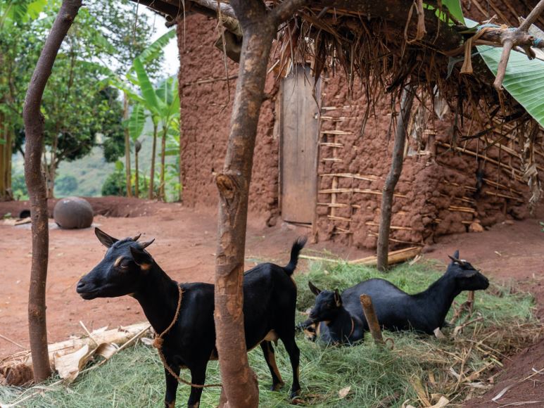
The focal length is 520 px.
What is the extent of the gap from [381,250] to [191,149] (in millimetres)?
6474

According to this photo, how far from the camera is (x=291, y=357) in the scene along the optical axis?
406 centimetres

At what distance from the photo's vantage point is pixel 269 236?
32.9ft

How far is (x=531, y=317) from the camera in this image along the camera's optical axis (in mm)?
5405

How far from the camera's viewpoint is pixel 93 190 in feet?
110

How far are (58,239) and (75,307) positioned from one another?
455 cm

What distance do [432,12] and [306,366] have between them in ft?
9.87

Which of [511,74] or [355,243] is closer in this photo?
[511,74]

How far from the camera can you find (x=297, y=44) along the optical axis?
3.37 meters

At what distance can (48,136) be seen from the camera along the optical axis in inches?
678

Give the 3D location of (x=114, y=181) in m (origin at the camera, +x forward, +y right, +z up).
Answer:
(21.37, -6.51, 0.92)

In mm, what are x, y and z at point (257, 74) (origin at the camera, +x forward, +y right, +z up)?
(2407, -69, 605)

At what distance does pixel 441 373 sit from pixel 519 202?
5.51m

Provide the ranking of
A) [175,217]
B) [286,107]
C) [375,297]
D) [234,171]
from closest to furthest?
[234,171], [375,297], [286,107], [175,217]

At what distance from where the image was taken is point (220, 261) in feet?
7.92

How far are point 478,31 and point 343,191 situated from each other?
5740 mm

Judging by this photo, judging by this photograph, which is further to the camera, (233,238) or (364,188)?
(364,188)

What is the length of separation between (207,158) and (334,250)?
13.9 ft

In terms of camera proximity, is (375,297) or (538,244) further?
(538,244)

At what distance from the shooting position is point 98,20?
19585 mm

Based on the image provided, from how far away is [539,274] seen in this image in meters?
6.47

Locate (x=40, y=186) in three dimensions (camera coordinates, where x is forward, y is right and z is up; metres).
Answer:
(3.97, -1.78, 0.14)

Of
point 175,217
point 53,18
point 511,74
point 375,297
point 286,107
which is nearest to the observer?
point 511,74
